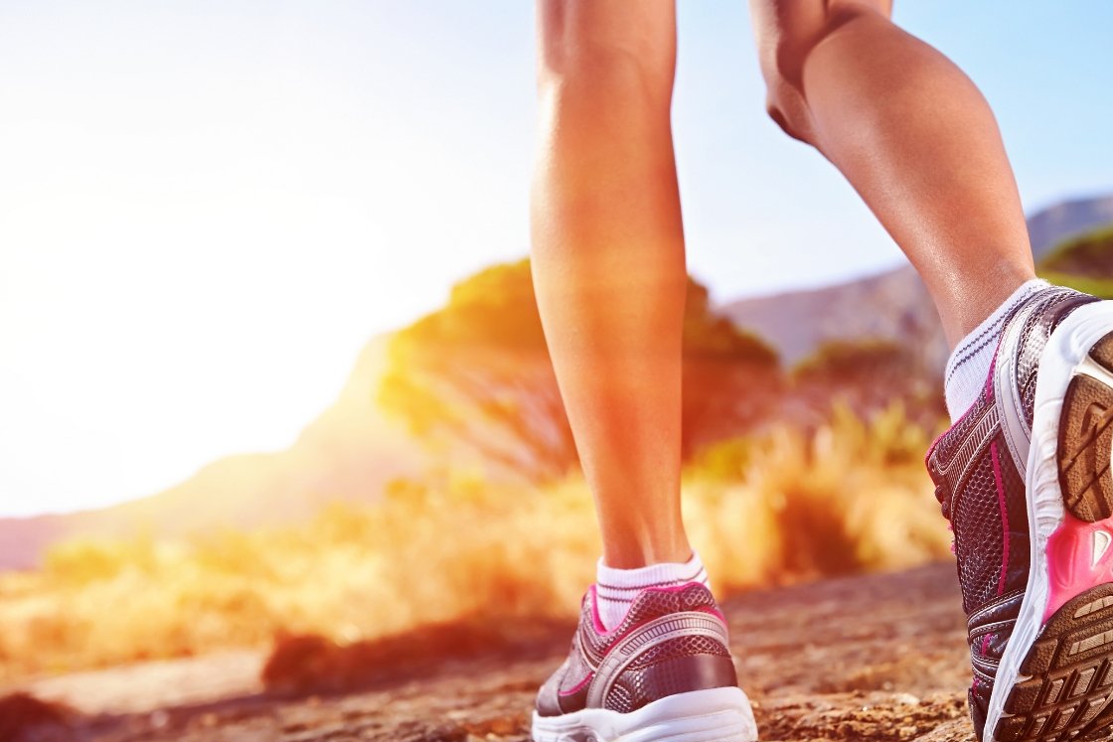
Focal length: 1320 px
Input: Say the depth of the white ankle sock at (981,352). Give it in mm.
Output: 776 mm
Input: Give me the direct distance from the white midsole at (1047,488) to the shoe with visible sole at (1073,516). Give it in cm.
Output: 2.0 cm
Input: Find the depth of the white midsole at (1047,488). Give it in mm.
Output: 712 mm
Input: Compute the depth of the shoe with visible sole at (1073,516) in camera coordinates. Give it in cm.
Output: 70.7 cm
